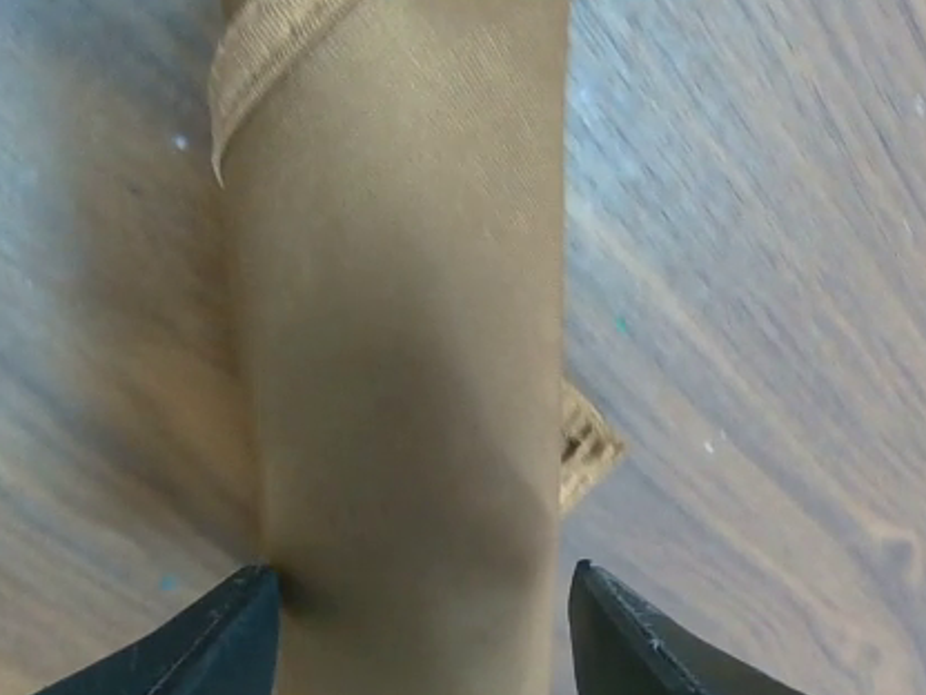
Lateral shift needed to align the end effector with the rust-brown soft cloth napkin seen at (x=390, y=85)? Tell me briefly.
For the rust-brown soft cloth napkin: 0.4cm to the left.
Is the rust-brown soft cloth napkin beyond where the jaws end up after a 1.8cm advance along their pointing direction?
yes
